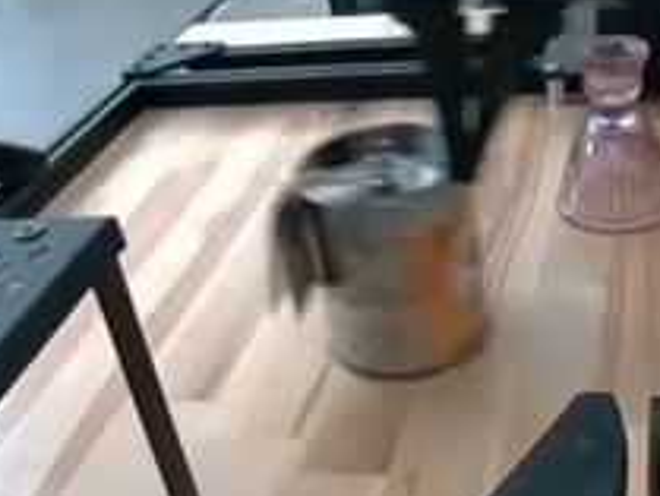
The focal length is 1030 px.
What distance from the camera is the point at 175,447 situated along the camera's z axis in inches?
14.77

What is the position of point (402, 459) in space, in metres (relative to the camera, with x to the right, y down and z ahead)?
(0.030, 0.086, 0.415)

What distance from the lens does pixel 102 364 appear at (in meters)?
0.520

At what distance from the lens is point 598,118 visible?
1.757 feet

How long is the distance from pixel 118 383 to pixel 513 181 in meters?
0.250

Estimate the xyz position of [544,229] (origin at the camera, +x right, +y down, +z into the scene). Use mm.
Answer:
(117, -10, 549)

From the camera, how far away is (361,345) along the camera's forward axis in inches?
18.17

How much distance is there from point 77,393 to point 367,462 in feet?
0.513

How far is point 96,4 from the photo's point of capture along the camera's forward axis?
4.108 meters

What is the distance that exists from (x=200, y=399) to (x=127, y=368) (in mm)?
129

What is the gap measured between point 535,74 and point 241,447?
383 millimetres

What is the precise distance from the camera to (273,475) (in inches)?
16.68

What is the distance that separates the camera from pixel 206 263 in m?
0.590

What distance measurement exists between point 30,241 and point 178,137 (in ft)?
1.405

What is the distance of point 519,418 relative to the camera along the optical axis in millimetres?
420

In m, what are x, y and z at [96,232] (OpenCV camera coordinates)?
(-0.069, -0.004, 0.333)

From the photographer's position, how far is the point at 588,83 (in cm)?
52.9
